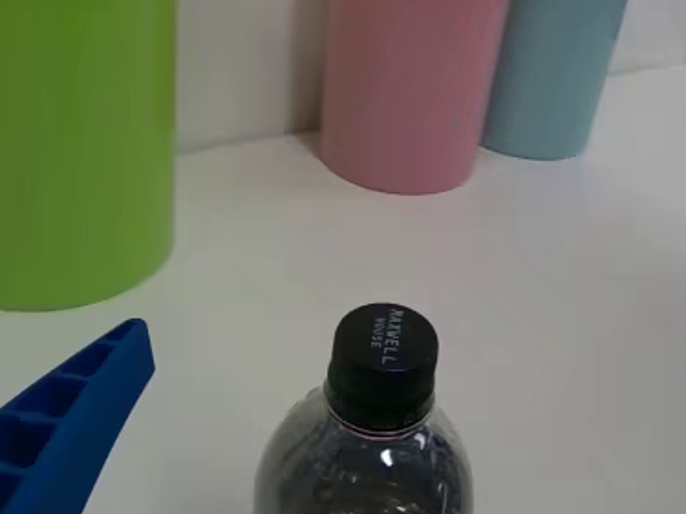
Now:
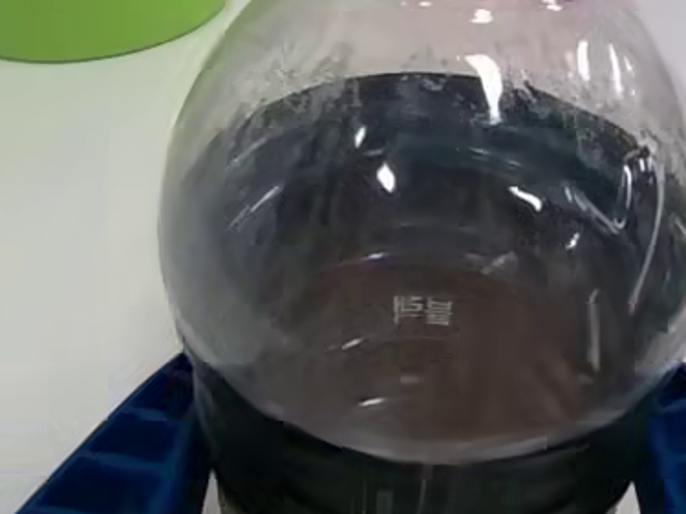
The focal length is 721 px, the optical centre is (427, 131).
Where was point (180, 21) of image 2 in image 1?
[143, 269]
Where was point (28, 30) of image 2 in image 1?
[31, 287]
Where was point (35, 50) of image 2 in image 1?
[33, 301]
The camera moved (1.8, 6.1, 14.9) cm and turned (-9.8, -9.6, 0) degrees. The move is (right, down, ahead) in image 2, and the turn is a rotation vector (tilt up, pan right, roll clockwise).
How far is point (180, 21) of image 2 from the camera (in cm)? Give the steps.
In image 1: (143, 269)
Lens distortion: small
Without the rotation = (143, 269) rotated by (9.8, 9.6, 0) degrees = (279, 140)
Disparity in y = 140 − 21 = 119 px
Pixels from centre = 140 − 131 = 9 px
Depth = (focal length × move down − pixels from centre × move ahead) / disparity = (721 × 6.1 − 9 × 14.9) / 119 = (4398.1 − 134.1) / 119 = 4264 / 119 = 35.8 cm
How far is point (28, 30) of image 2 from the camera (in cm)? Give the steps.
In image 1: (31, 287)
Lens distortion: small
Without the rotation = (31, 287) rotated by (9.8, 9.6, 0) degrees = (183, 155)
Disparity in x = 183 − 28 = 155 px
Pixels from centre = 183 − 427 = -244 px
Depth = (focal length × move right − pixels from centre × move ahead) / disparity = (721 × 1.8 − (-244) × 14.9) / 155 = (1297.8 − (-3635.6)) / 155 = 4933.4 / 155 = 31.8 cm
